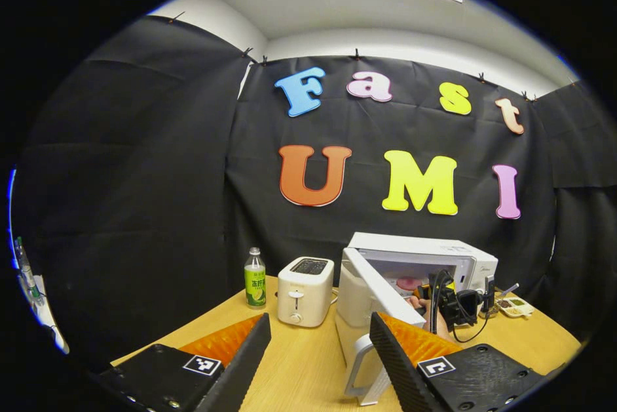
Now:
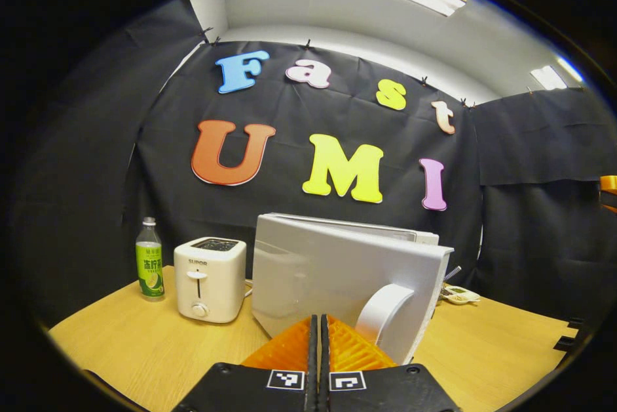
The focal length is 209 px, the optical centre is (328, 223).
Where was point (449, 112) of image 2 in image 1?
[514, 109]
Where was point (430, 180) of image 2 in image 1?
[504, 187]
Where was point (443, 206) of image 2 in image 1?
[517, 215]
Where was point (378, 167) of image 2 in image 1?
[453, 178]
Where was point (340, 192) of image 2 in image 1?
[417, 207]
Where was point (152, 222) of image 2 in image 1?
[257, 252]
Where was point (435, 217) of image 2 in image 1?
[509, 225]
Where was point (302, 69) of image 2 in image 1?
[362, 83]
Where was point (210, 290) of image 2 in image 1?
[306, 305]
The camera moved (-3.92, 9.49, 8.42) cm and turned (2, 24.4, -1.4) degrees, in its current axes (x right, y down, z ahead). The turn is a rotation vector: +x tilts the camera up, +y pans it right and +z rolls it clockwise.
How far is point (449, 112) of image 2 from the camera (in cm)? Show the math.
Match in image 1: (514, 109)
Lens distortion: too large to triangulate
Estimated depth: about 100.6 cm
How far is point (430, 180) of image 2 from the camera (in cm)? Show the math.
Match in image 1: (504, 187)
Lens distortion: too large to triangulate
Estimated depth: about 92.1 cm
